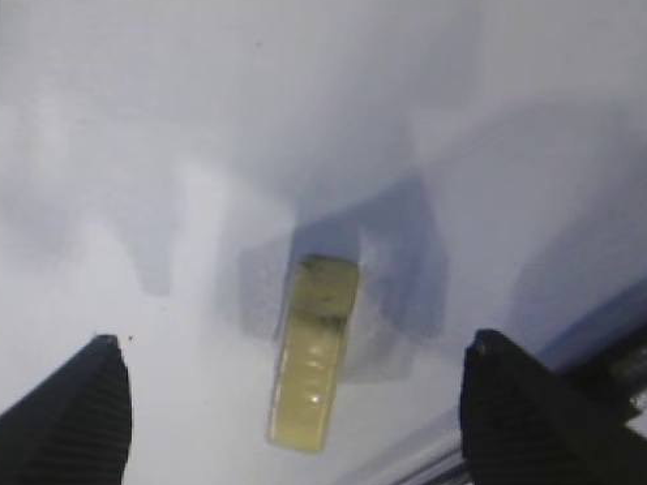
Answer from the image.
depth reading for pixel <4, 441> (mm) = 81
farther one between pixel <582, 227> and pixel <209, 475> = pixel <209, 475>
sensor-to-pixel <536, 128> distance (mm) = 115
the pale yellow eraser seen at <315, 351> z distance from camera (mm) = 117
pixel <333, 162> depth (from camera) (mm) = 124
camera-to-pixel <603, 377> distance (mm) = 127
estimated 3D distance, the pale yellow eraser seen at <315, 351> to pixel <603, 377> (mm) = 57
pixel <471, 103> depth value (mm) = 115
